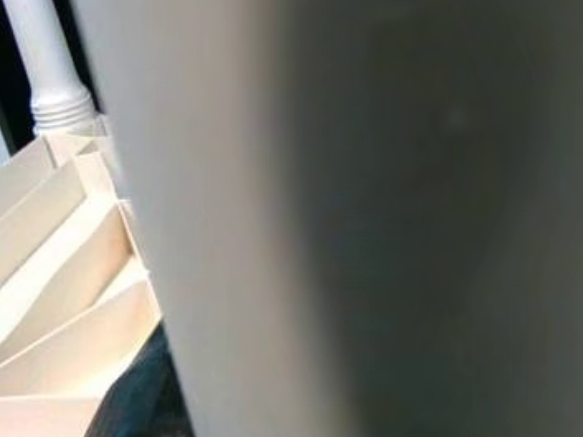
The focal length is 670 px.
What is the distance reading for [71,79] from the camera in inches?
25.65

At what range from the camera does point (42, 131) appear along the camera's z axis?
64.0cm

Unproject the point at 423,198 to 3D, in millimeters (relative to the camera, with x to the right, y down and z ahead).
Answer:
(8, -1, 42)

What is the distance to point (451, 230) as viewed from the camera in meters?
0.042

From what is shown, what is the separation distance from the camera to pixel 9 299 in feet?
1.434

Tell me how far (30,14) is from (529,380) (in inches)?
24.79

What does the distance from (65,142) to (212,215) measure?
2.070 ft

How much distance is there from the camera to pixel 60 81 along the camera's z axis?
643mm

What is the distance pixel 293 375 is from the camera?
49 mm

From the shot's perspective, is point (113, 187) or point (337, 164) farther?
point (113, 187)

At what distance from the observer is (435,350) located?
0.149ft

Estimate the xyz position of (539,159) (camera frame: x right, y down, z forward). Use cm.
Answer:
(1.5, -0.4, 4.0)

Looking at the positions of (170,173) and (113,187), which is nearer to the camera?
(170,173)

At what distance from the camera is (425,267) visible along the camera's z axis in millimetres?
43

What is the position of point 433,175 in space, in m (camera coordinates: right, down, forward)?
(0.009, -0.003, 0.041)

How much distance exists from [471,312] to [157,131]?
2.4 cm

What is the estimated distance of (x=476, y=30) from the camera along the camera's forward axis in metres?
0.037

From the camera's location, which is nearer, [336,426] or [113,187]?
[336,426]
